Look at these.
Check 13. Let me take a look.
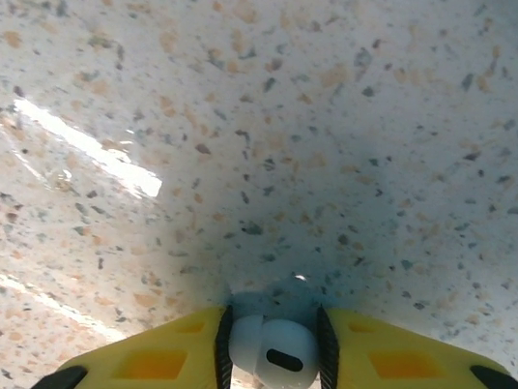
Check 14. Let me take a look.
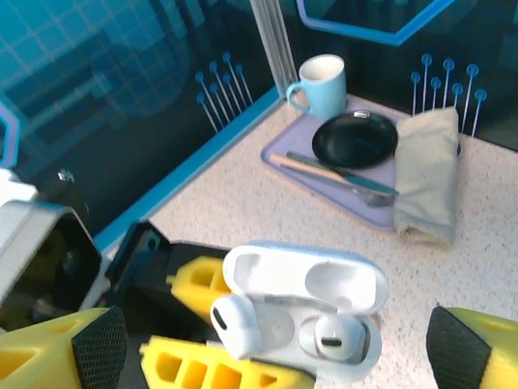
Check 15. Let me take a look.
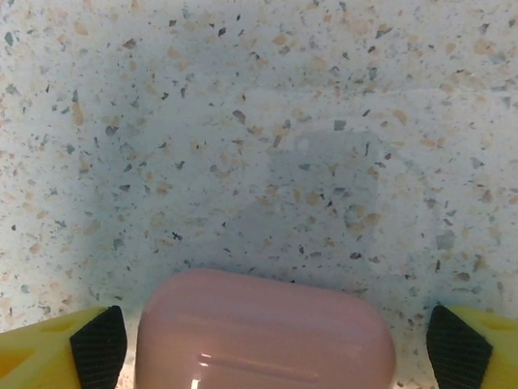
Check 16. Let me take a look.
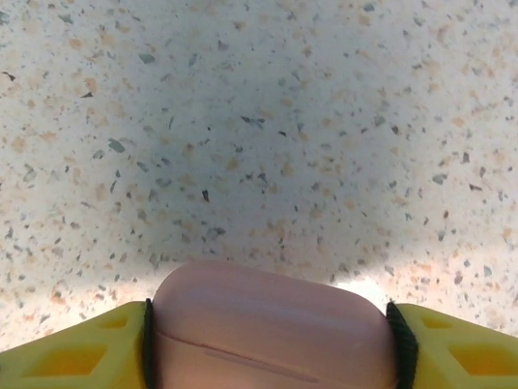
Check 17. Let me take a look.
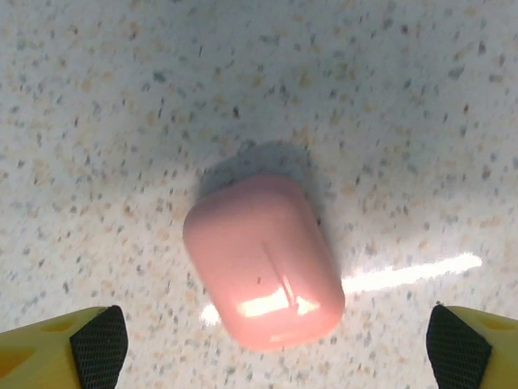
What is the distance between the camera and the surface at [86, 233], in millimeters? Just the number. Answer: 152
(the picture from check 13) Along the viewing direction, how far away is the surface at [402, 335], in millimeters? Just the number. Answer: 73
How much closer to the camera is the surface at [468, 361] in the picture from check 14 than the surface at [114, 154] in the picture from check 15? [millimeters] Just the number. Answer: 30
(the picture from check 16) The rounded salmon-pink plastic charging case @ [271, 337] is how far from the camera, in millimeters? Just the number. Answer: 77
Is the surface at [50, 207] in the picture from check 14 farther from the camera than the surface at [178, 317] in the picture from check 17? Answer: no
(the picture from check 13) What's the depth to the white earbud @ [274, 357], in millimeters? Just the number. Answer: 82
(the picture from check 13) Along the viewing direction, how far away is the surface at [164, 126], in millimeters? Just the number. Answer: 76
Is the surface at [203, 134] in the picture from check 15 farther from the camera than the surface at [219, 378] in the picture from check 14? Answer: no
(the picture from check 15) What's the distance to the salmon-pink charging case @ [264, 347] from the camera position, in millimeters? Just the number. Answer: 80
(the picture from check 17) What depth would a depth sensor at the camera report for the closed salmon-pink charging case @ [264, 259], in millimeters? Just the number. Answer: 121
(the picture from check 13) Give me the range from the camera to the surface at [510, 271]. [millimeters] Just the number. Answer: 86
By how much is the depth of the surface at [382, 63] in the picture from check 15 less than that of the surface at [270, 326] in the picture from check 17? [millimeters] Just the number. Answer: 35
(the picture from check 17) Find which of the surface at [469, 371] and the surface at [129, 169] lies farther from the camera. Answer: surface at [129, 169]
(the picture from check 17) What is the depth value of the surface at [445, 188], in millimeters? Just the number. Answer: 125
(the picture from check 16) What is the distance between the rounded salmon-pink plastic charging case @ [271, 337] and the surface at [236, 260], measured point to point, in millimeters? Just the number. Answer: 43
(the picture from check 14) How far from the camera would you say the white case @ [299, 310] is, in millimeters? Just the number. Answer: 139
